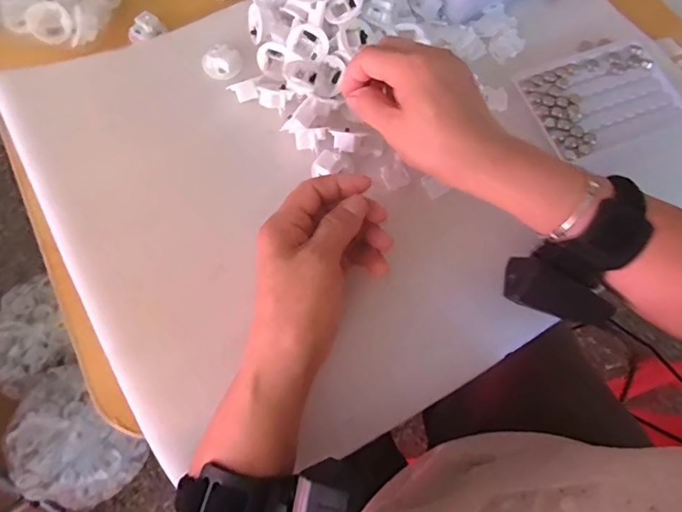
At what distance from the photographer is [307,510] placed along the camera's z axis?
27.5 cm

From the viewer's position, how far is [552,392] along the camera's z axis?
520mm

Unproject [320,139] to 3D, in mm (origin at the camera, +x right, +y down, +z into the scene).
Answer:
(-15, -91, 368)

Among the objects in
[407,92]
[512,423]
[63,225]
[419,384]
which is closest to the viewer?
[407,92]

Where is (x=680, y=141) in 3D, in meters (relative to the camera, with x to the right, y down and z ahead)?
(0.286, -0.097, 0.396)

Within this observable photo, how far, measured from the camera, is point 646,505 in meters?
0.24

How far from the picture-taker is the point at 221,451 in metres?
0.28

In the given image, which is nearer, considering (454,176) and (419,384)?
(454,176)

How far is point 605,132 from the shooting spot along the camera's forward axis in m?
0.39

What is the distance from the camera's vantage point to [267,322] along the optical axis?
0.935ft

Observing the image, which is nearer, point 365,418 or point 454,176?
point 454,176

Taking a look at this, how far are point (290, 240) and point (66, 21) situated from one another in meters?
0.29

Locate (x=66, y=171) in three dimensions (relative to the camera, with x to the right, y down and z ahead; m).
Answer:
(-0.195, -0.062, 0.348)

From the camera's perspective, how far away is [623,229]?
0.971ft

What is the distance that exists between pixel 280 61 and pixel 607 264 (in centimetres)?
28.7

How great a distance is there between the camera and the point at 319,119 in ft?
1.25

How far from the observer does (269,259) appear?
293mm

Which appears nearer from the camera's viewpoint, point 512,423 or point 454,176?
point 454,176

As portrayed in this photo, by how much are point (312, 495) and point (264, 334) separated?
0.09m

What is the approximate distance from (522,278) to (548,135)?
141 millimetres

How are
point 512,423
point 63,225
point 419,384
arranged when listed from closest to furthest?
1. point 63,225
2. point 419,384
3. point 512,423

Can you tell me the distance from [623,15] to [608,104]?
0.11 metres

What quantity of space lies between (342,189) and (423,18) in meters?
0.20
